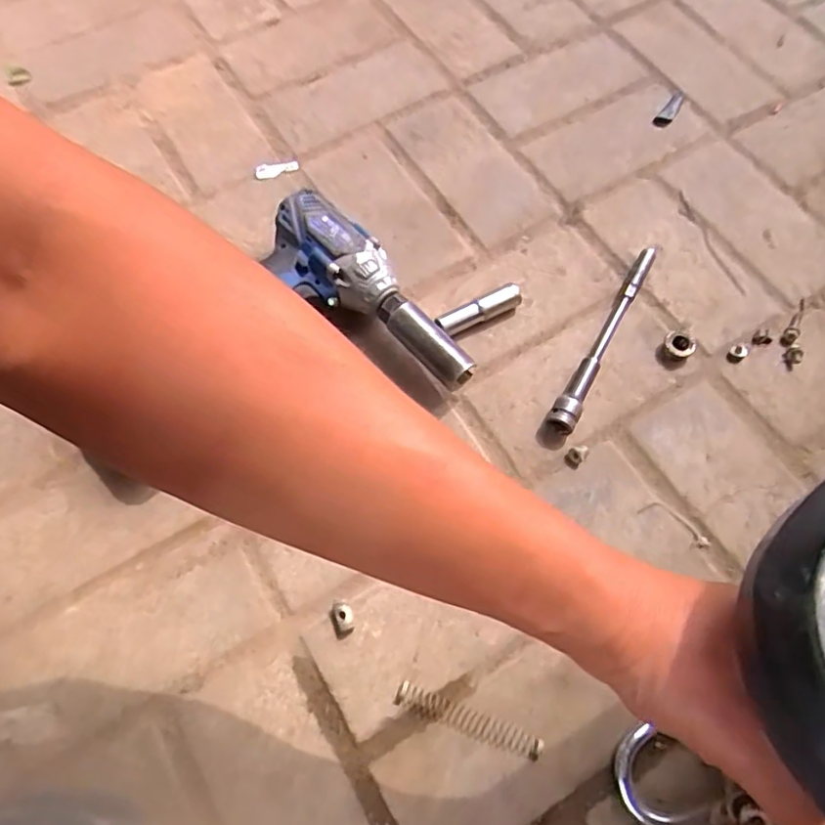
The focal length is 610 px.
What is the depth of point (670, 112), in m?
0.650
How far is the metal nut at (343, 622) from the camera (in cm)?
44.6
